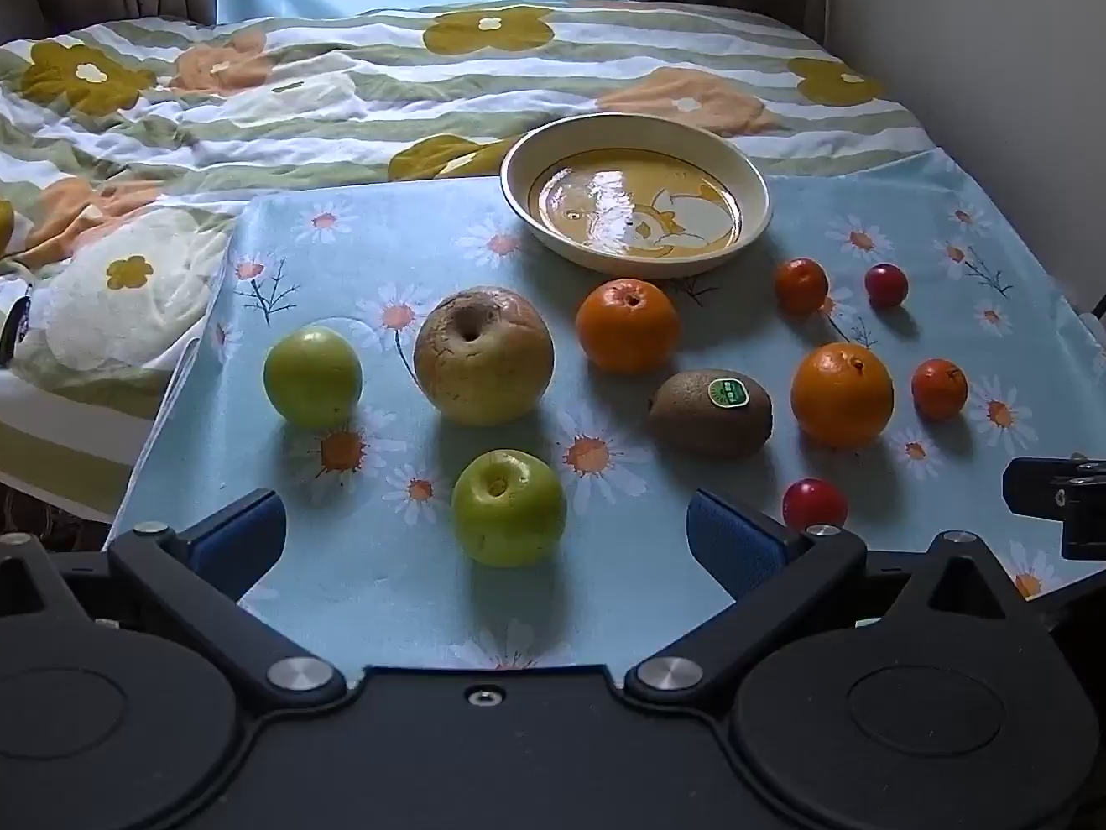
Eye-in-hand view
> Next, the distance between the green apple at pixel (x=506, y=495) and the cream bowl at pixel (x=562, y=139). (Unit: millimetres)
Roughly 335 mm.
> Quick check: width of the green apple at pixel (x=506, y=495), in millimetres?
Roughly 49 mm.
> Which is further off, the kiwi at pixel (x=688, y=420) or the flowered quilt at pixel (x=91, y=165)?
The flowered quilt.
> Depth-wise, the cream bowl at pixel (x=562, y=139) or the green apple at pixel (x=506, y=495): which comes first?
The green apple.
